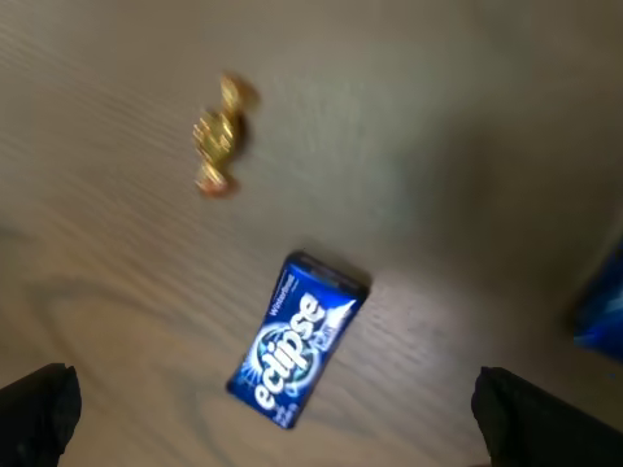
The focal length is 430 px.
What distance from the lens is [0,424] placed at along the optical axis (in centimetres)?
6.6

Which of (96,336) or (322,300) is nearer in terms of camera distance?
(322,300)

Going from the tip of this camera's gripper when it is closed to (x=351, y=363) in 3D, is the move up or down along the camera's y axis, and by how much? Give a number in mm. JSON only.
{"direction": "down", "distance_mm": 32}

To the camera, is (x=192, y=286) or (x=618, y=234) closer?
(x=618, y=234)

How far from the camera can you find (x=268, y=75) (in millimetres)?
196

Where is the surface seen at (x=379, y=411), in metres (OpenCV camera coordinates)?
(0.033, 0.086, 0.207)

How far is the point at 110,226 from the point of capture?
9.00 inches

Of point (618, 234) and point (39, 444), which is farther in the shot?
point (618, 234)

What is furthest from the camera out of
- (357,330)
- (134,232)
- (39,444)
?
(134,232)

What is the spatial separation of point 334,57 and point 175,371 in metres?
0.182

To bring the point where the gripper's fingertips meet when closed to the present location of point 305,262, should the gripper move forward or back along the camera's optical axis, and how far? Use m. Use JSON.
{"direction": "forward", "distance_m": 0.099}

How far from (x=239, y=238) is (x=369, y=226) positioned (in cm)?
6.4

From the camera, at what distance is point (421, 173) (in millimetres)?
187

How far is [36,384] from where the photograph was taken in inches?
3.02

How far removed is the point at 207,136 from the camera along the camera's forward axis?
20.1 cm

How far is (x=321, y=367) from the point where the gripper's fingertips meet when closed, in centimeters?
9.5

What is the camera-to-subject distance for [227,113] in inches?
7.93

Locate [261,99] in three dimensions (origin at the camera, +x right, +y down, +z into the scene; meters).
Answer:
(-0.024, -0.063, 0.198)

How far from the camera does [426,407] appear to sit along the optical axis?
0.201 meters

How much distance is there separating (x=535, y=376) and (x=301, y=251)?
115 millimetres

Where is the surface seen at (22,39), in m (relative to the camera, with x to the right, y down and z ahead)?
(-0.161, -0.108, 0.225)

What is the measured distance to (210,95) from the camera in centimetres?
20.4

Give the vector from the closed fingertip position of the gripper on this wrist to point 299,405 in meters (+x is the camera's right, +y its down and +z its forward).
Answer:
(0.001, 0.048, 0.095)

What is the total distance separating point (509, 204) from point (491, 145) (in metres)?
0.025

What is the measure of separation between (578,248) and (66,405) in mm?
185

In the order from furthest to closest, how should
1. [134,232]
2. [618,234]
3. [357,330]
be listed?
[134,232] → [357,330] → [618,234]

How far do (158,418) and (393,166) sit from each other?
192mm
